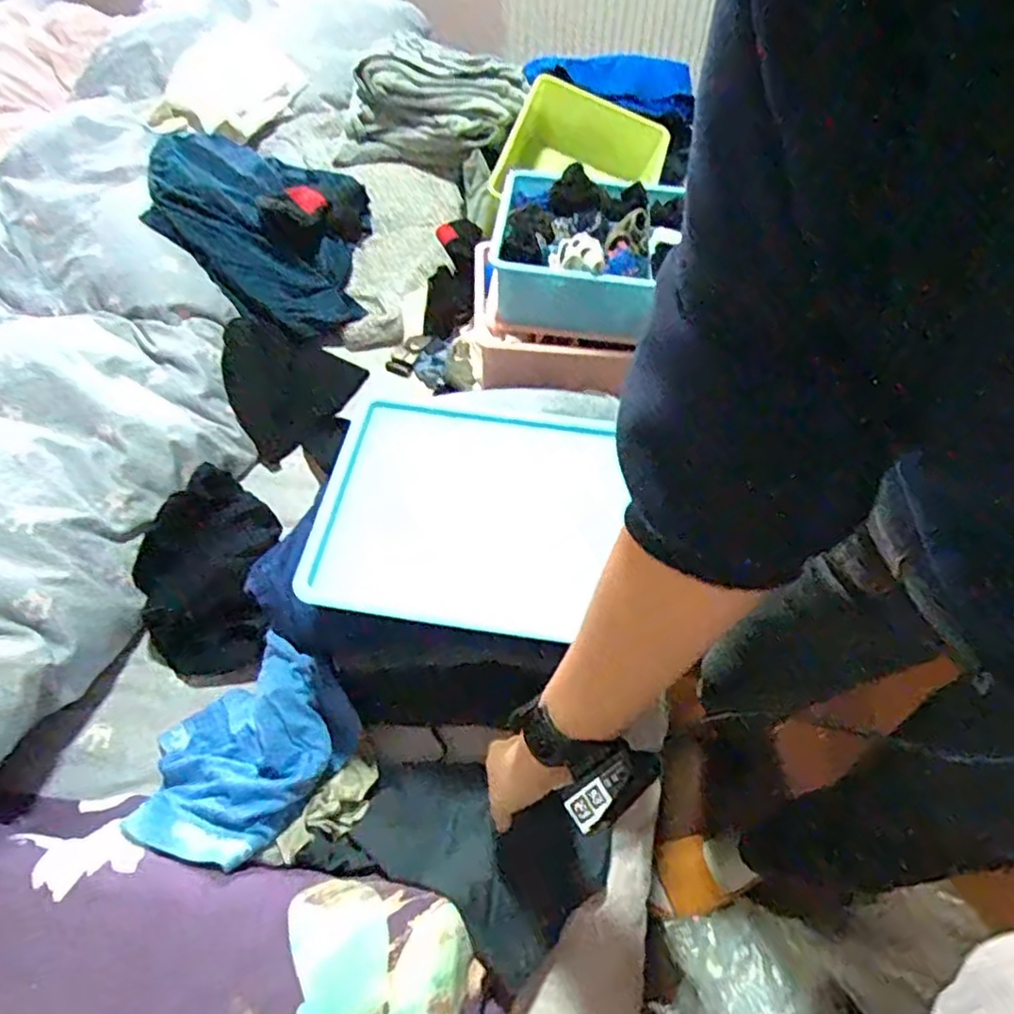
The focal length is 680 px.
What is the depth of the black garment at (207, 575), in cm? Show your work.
Opposite edges: (221, 468), (188, 683)
Actual size ≈ 25.0 cm
Size in the image = √((221 − 188)² + (683 − 468)²) = 218 px
Depth = focal length × actual size / size in the image = 680 × 25.0 / 218 = 78.0 cm
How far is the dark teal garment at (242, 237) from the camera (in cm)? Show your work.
Opposite edges: (147, 166), (369, 235)
Actual size ≈ 35.8 cm
Size in the image = √((369 − 147)² + (235 − 166)²) = 232 px
Depth = focal length × actual size / size in the image = 680 × 35.8 / 232 = 104.9 cm
